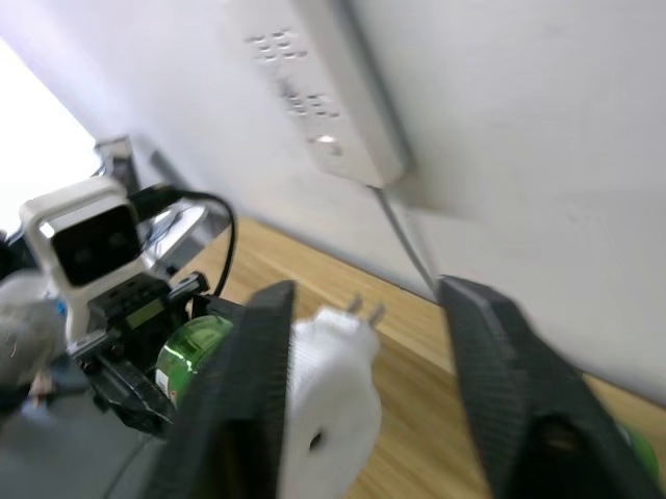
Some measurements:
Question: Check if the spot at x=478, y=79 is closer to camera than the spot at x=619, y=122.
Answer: No

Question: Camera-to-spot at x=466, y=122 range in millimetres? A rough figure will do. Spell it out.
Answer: Two hundred twenty-two millimetres

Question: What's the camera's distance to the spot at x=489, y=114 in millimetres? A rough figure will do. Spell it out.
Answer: Two hundred eight millimetres

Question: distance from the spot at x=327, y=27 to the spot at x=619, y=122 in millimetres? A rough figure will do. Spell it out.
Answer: One hundred forty-six millimetres

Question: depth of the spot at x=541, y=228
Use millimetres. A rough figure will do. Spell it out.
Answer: Two hundred thirty-nine millimetres

